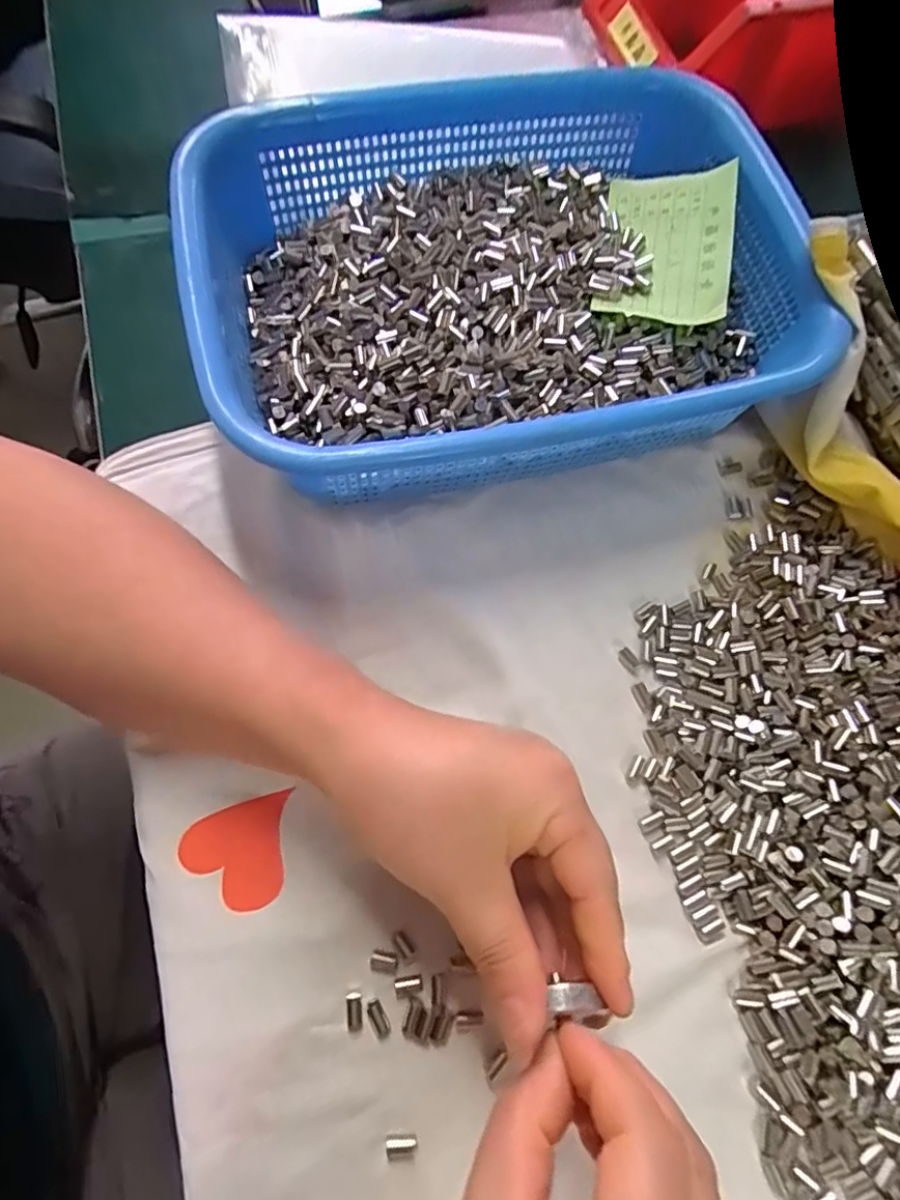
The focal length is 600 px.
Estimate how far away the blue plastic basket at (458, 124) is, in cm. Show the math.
Edges: (181, 315), (807, 221)
Actual span ≈ 31.8 cm
Apparent span = √((807 − 181)² + (315 − 221)²) = 633 px
Distance from the camera = focal length × actual span ÷ apparent span = 600 × 31.8 ÷ 633 = 30.1 cm
